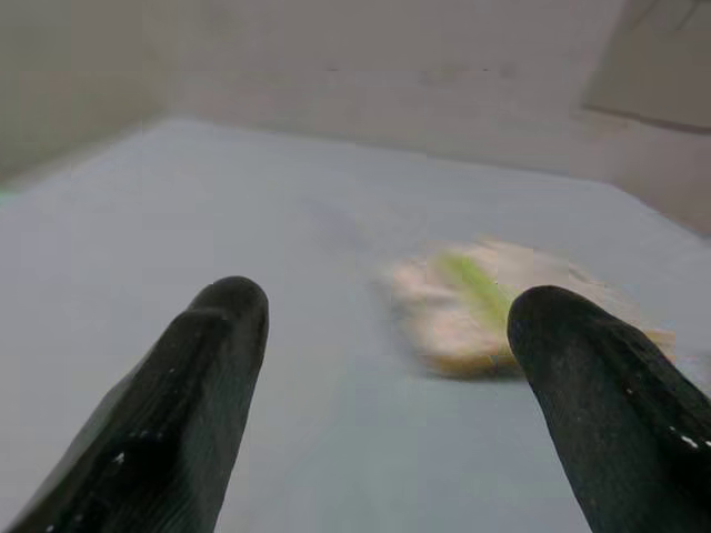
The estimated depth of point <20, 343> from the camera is 8.9 inches.
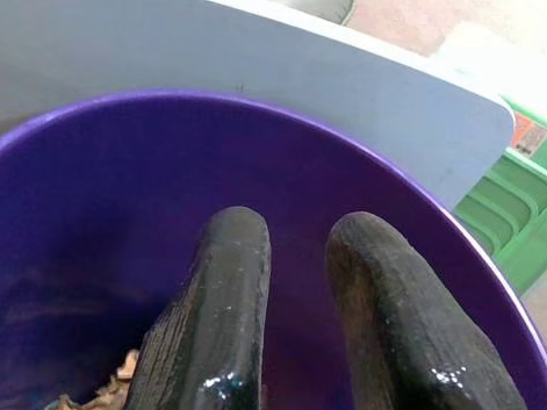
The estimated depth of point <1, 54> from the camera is 10.4 inches.
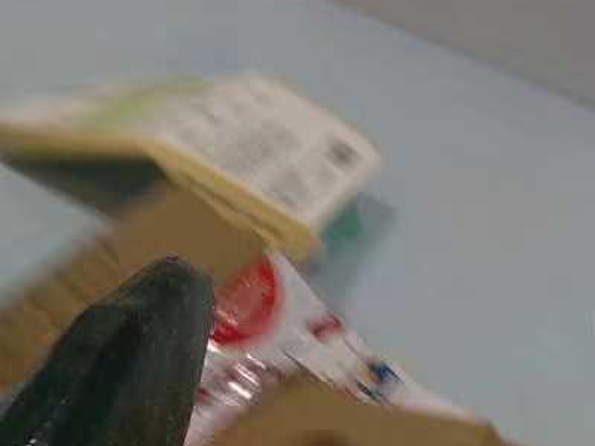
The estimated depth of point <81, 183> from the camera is 10.5 inches.
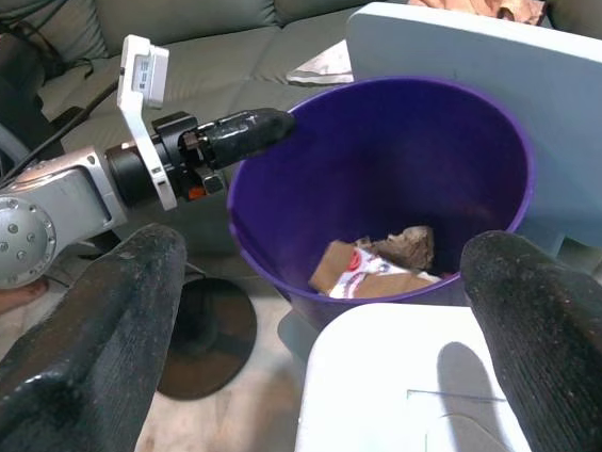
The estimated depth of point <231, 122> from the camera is 12.5 inches.
